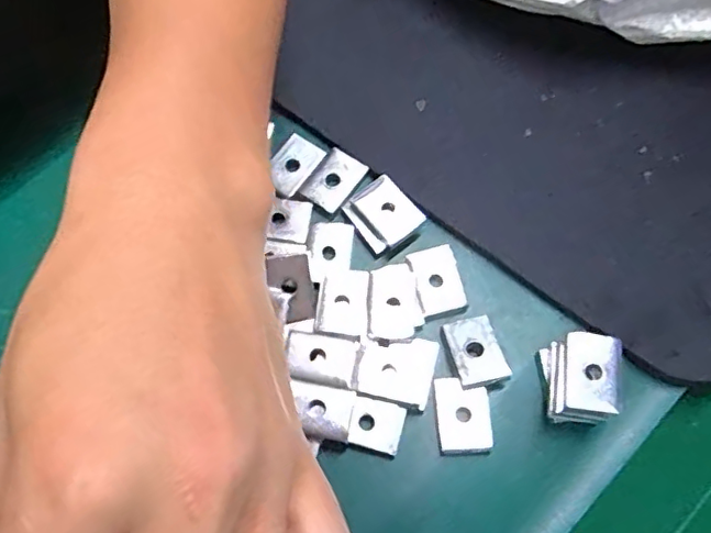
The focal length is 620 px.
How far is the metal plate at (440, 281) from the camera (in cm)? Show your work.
Endpoints: (427, 248), (447, 314)
True size ≈ 2.9 cm
Size in pixels = √((447 − 427)² + (314 − 248)²) = 69 px
Depth = focal length × true size / size in pixels = 620 × 2.9 / 69 = 26.1 cm
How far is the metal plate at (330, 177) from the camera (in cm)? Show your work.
Endpoints: (352, 157), (315, 205)
True size ≈ 2.7 cm
Size in pixels = √((352 − 315)² + (205 − 157)²) = 61 px
Depth = focal length × true size / size in pixels = 620 × 2.7 / 61 = 27.4 cm
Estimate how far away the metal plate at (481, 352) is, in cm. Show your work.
Endpoints: (462, 318), (489, 385)
True size ≈ 2.8 cm
Size in pixels = √((489 − 462)² + (385 − 318)²) = 72 px
Depth = focal length × true size / size in pixels = 620 × 2.8 / 72 = 24.1 cm
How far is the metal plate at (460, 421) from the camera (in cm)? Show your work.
Endpoints: (456, 377), (456, 455)
True size ≈ 3.0 cm
Size in pixels = 455 − 377 = 78 px
Depth = focal length × true size / size in pixels = 620 × 3.0 / 78 = 23.8 cm
